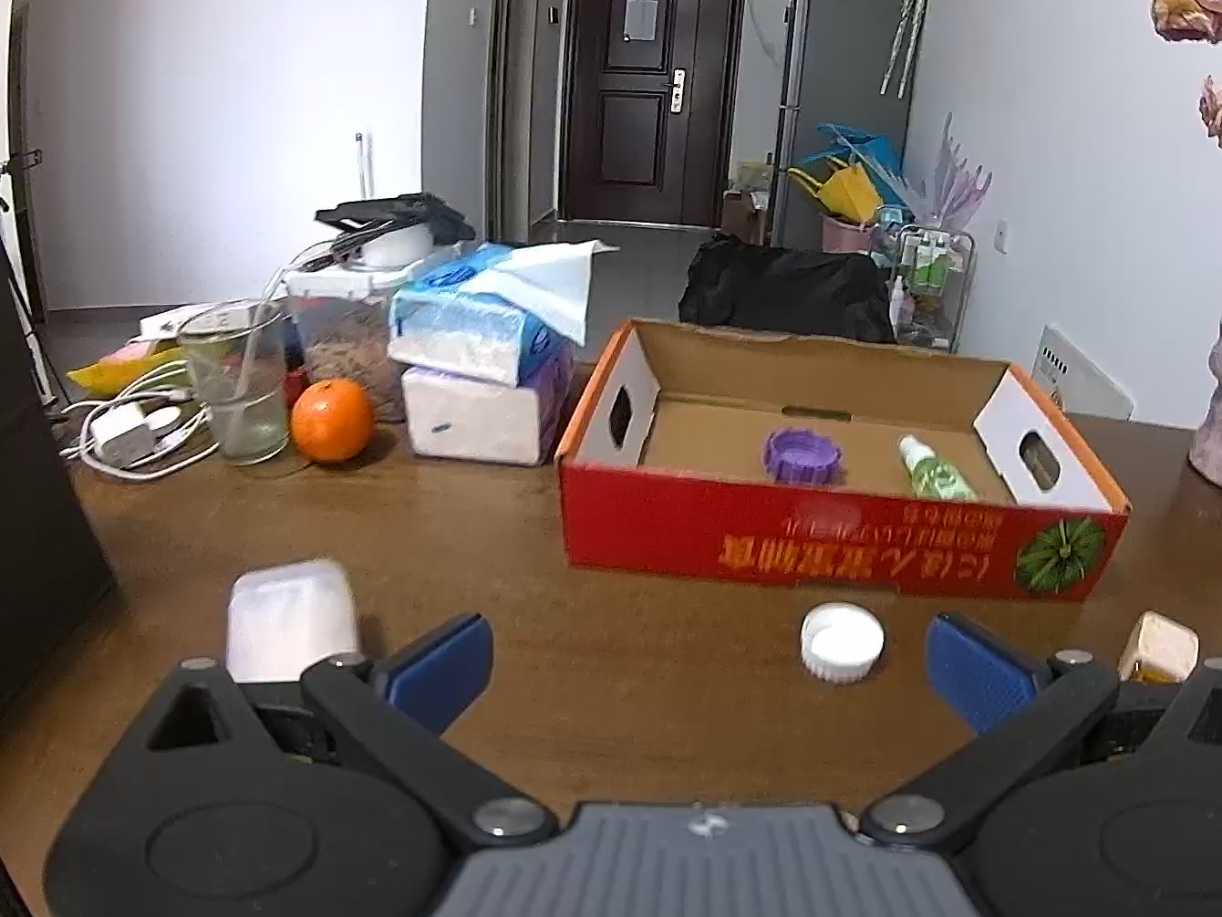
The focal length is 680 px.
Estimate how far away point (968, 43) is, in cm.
195.0
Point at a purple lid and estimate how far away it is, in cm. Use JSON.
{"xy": [803, 456], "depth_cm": 47.8}
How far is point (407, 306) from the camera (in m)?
0.416
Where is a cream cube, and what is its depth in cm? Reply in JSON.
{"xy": [1156, 646], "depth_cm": 30.1}
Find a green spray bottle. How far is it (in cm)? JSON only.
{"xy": [934, 468], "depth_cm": 45.6}
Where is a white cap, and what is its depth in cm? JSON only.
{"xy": [841, 643], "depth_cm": 32.3}
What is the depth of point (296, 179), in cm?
231.9
